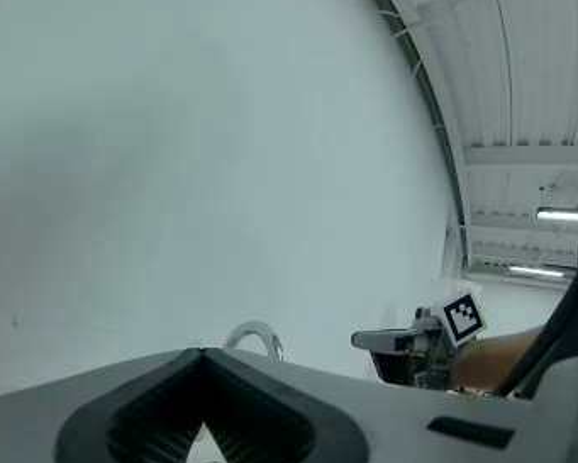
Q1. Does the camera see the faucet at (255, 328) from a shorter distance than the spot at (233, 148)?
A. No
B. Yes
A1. B.

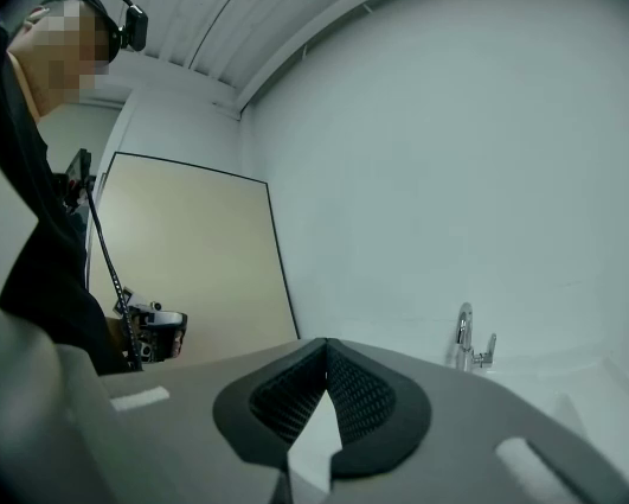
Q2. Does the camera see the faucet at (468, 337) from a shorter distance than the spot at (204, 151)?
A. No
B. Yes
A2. B.

